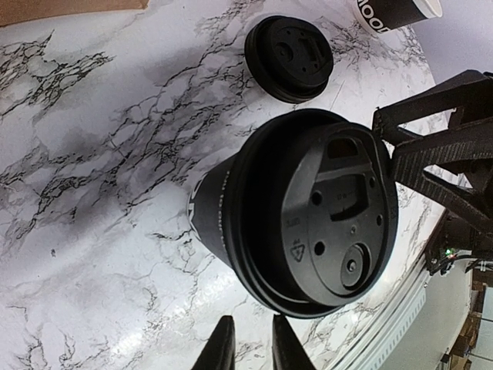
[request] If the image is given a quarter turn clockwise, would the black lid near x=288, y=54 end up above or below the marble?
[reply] Below
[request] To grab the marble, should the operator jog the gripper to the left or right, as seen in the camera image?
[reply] Left
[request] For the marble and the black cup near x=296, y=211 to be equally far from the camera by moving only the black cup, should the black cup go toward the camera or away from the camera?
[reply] Away from the camera
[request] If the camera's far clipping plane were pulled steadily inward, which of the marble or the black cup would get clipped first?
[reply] The marble
